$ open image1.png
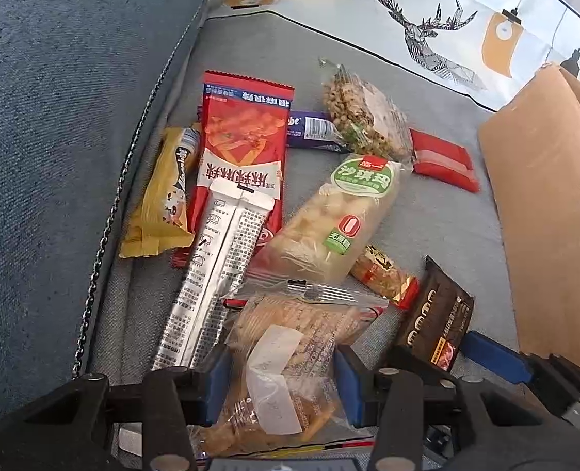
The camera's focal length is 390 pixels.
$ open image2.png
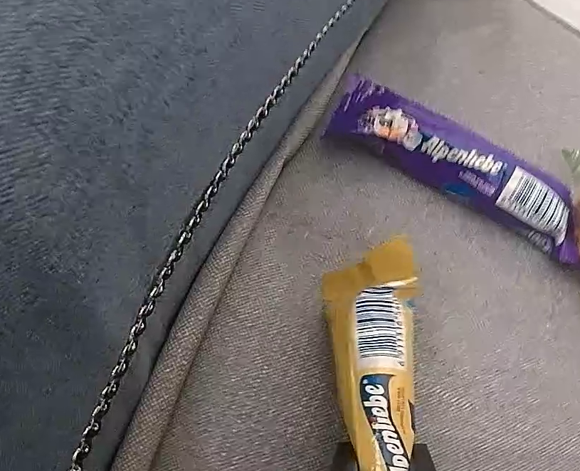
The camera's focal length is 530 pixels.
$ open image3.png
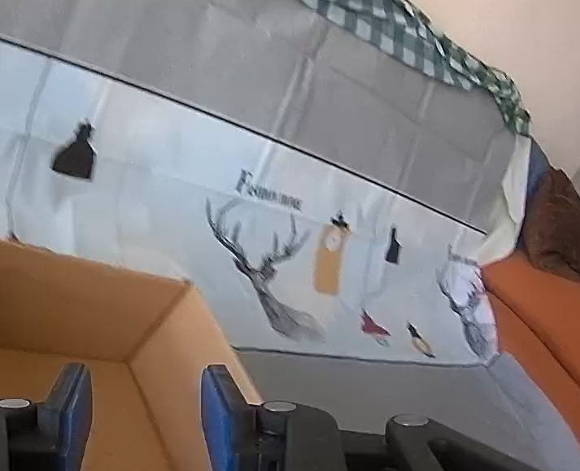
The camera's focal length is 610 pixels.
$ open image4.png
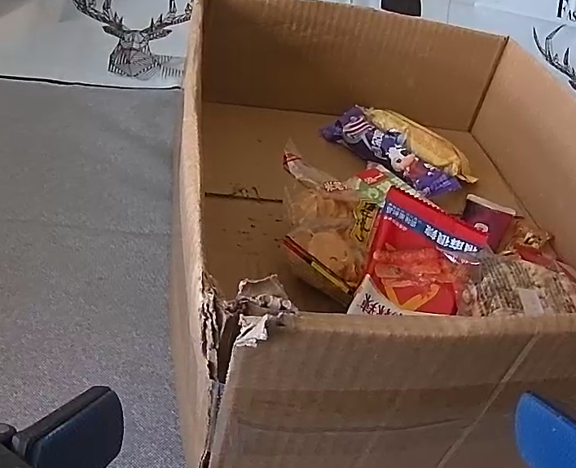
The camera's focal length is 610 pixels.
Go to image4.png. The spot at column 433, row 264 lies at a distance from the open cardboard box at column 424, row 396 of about one hundred eighteen millimetres.
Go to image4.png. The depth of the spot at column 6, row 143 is four hundred fifty-five millimetres.
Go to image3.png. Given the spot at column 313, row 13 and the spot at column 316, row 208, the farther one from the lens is the spot at column 316, row 208.
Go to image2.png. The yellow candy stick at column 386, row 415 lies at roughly one hundred twenty-eight millimetres from the camera.
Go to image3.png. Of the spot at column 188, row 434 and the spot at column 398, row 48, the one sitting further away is the spot at column 398, row 48.
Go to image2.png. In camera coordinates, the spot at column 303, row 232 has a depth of two hundred eight millimetres.
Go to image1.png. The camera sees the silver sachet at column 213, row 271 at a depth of two hundred millimetres.
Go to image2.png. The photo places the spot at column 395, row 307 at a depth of one hundred forty-seven millimetres.
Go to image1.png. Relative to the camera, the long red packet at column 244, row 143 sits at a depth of two hundred forty-four millimetres.
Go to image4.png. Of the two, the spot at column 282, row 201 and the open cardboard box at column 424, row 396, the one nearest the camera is the open cardboard box at column 424, row 396.
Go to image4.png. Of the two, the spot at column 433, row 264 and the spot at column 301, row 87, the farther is the spot at column 301, row 87.
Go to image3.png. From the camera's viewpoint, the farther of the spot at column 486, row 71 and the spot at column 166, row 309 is the spot at column 486, row 71.
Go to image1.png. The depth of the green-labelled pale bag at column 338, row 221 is two hundred twenty-five millimetres.
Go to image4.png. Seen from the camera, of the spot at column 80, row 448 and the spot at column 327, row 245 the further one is the spot at column 327, row 245.
